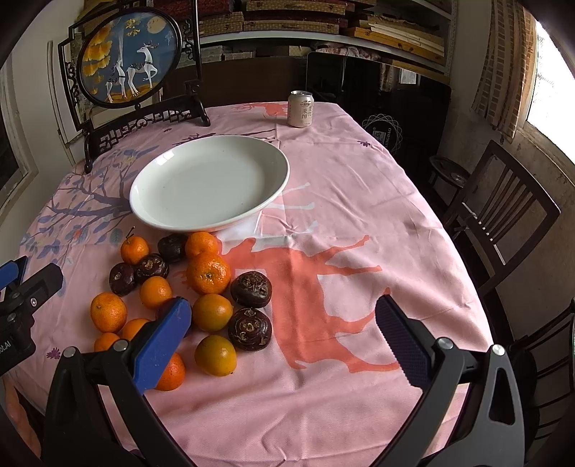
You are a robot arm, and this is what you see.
Out of the pale drink can at (300, 107) and the point at (326, 414), which is closer in? Return JSON.

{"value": "point at (326, 414)"}

For this image, is the camera closer to the point at (114, 198) or not, when compared with the point at (370, 295)? Return JSON.

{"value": false}

How far into the scene is the point at (250, 75), counting from the camera, in centimeters? Return JSON.

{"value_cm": 98.8}

